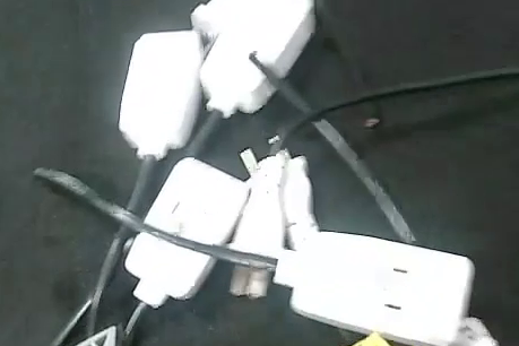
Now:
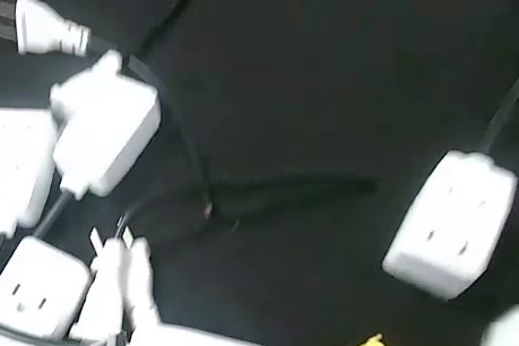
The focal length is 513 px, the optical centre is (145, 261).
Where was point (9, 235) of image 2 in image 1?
[160, 157]
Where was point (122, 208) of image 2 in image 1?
[275, 125]
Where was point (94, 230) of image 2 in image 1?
[248, 150]
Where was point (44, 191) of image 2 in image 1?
[193, 112]
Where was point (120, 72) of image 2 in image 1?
out of view
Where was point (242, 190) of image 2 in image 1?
[410, 98]
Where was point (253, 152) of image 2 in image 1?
[422, 55]
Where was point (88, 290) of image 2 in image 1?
[246, 205]
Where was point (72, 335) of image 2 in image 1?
[233, 249]
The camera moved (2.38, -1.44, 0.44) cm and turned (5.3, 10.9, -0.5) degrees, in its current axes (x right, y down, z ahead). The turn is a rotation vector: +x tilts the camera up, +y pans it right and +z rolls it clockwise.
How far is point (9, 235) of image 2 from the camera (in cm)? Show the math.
Same point in image 1: (160, 157)
Lens distortion: small
Corrected for the turn = (160, 157) rotated by (-5.3, -10.9, 0.5) degrees = (63, 204)
Parallax in x = 63 - 9 = 54 px
Pixels from centre = 63 - 145 = -82 px
Depth = (focal length · move right - pixels from centre · move ahead) / parallax = (513 · 2.38 - (-82) · 0.44) / 54 = (1220.94 - (-36.08)) / 54 = 1257.02 / 54 = 23.3 cm
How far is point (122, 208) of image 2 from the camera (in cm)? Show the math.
Same point in image 1: (275, 125)
Lens distortion: small
Corrected for the turn = (275, 125) rotated by (-5.3, -10.9, 0.5) degrees = (174, 179)
Parallax in x = 174 - 122 = 52 px
Pixels from centre = 174 - 145 = 29 px
Depth = (focal length · move right - pixels from centre · move ahead) / parallax = (513 · 2.38 - 29 · 0.44) / 52 = (1220.94 - 12.76) / 52 = 1208.18 / 52 = 23.2 cm
